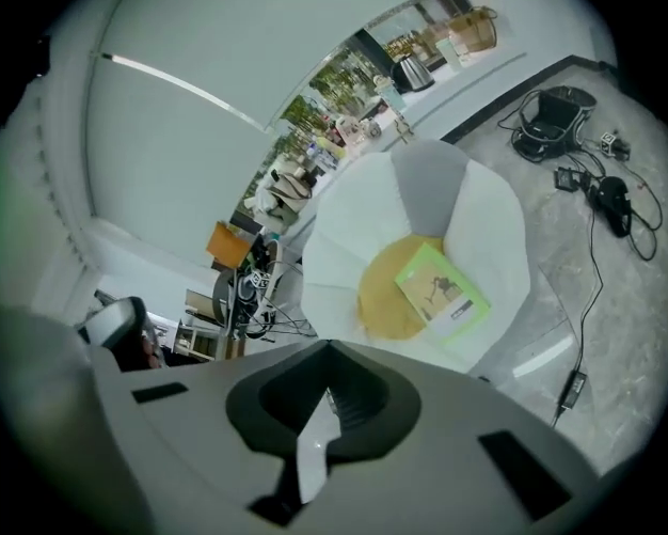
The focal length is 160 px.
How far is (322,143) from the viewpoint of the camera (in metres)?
0.848

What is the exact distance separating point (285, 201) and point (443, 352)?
1120 millimetres

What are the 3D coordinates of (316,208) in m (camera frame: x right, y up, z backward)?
(-0.123, 0.412, -1.080)

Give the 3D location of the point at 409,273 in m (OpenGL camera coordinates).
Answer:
(0.235, -0.021, -0.475)

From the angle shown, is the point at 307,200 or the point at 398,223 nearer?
the point at 398,223

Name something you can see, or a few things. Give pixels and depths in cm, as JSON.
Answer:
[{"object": "seat", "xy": [382, 303], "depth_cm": 57.9}, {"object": "book", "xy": [442, 292], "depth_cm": 39.0}]

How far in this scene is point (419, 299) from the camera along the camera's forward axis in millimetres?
444

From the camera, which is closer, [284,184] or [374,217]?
[374,217]

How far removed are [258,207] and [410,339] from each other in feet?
3.775

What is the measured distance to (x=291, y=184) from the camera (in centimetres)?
93.9

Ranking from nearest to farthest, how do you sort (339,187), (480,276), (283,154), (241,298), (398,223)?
(480,276), (398,223), (339,187), (241,298), (283,154)

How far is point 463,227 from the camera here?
14.60 inches

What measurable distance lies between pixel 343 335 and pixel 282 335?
0.992 m

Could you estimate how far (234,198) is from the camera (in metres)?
1.127

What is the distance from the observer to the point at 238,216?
4.277ft

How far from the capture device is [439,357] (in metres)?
0.392

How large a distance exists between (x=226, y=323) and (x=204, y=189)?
1.061m

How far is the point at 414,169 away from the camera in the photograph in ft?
1.498
